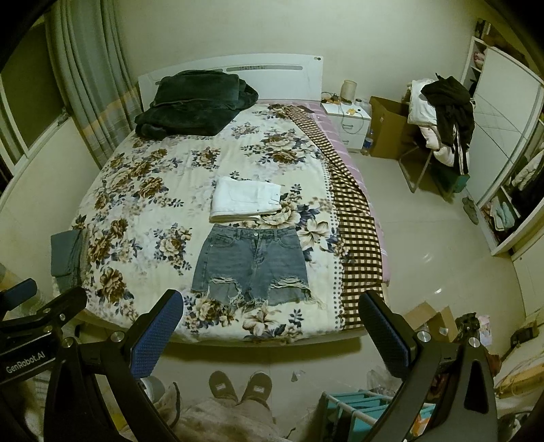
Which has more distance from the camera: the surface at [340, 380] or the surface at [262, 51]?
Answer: surface at [262, 51]
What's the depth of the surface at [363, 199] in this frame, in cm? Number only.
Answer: 103.5
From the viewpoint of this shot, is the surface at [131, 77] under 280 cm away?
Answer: Yes
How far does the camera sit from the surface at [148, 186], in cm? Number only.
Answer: 114.3
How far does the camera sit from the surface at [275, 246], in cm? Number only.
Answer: 91.0
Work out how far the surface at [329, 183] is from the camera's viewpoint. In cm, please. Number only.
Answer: 110.5
